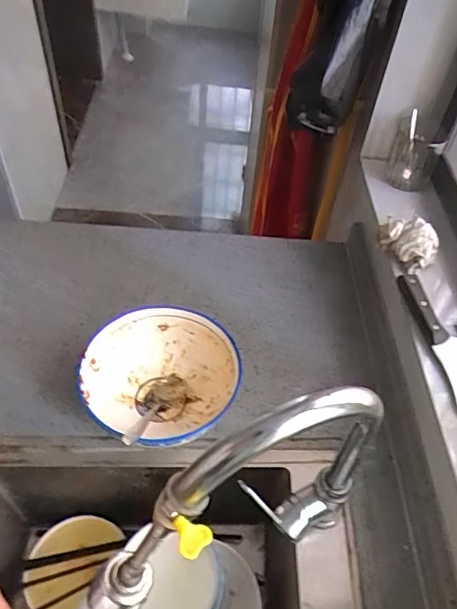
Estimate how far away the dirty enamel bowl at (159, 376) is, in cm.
60.9
